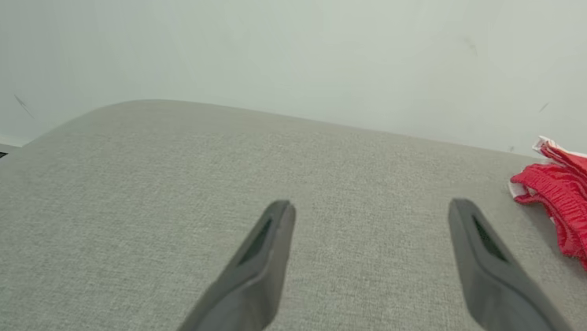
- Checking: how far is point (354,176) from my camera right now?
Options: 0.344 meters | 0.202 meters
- 0.344 meters
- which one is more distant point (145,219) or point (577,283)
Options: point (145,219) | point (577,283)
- point (145,219)
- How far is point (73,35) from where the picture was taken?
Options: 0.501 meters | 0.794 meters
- 0.794 meters
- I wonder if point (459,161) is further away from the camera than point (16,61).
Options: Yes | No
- No
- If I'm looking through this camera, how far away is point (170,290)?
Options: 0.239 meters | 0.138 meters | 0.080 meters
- 0.239 meters
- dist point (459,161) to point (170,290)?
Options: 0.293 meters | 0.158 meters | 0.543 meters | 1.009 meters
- 0.293 meters
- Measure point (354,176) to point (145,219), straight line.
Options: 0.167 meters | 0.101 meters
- 0.167 meters
